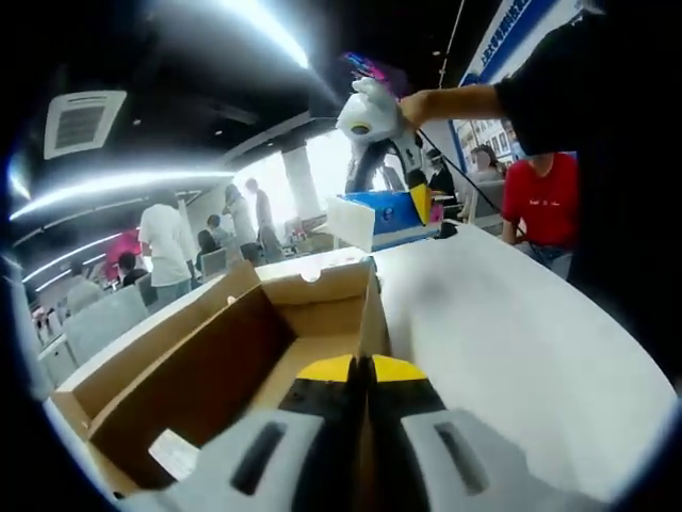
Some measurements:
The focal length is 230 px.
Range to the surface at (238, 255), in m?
2.673
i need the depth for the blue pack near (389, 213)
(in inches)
9.8
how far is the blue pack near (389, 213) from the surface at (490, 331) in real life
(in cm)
18.3
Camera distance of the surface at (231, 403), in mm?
165
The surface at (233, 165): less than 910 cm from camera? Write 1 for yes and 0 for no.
1
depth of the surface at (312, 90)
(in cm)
69.5
